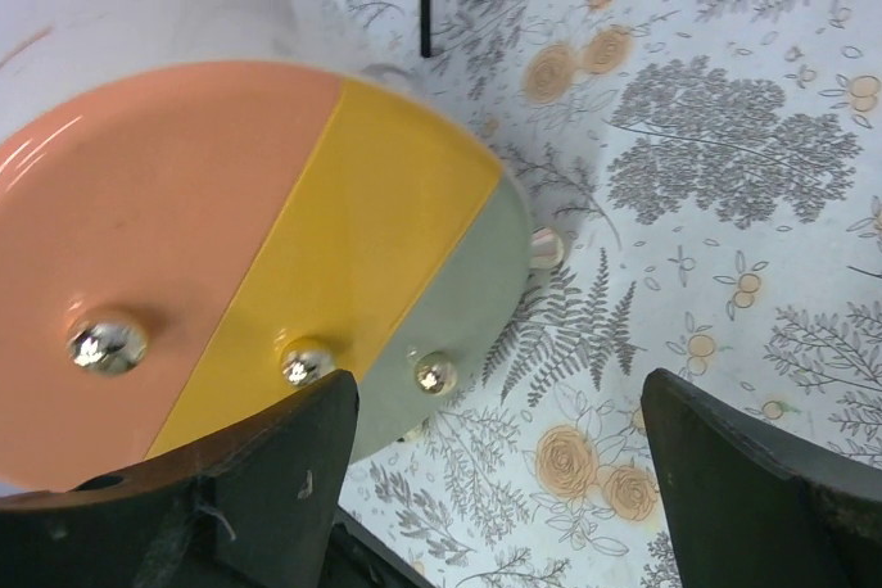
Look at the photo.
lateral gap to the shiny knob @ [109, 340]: Left: 0.126m.
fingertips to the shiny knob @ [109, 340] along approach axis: 0.026m.
